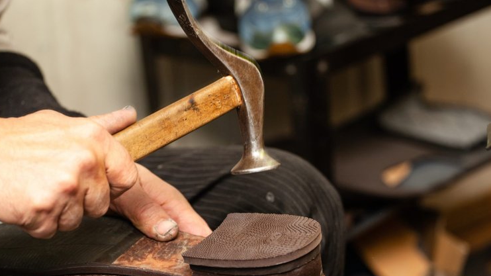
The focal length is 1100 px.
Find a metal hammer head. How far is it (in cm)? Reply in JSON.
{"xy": [242, 79], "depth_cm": 79.3}
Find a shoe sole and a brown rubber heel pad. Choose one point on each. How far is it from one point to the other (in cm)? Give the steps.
Shoe sole: pixel (147, 257), depth ≈ 75.7 cm
Brown rubber heel pad: pixel (256, 241), depth ≈ 71.4 cm
Gap in the image plane ≈ 7.3 cm
Depth gap = 75.7 − 71.4 = 4.3 cm
Total distance = √(gap in the image plane² + depth gap²) = √(7.3² + 4.3²) = 8.5 cm
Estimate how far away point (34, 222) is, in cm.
69.9
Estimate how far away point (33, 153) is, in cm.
70.1
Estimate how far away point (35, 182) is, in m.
0.691
